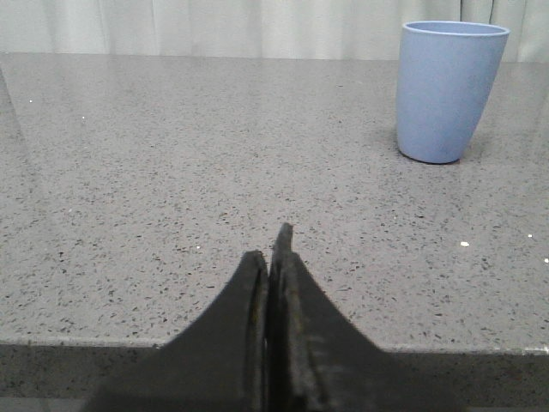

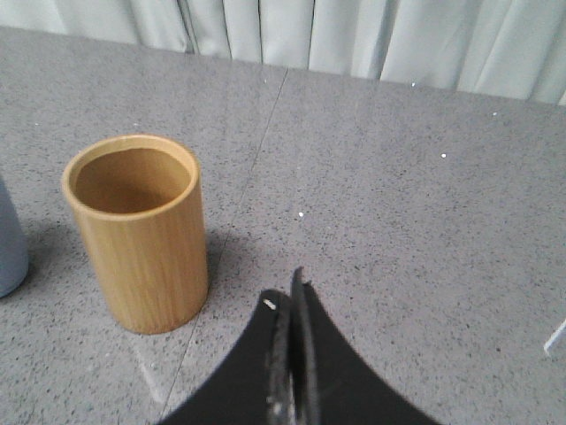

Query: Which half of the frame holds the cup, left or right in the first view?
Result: Right.
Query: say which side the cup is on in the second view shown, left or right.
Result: Left.
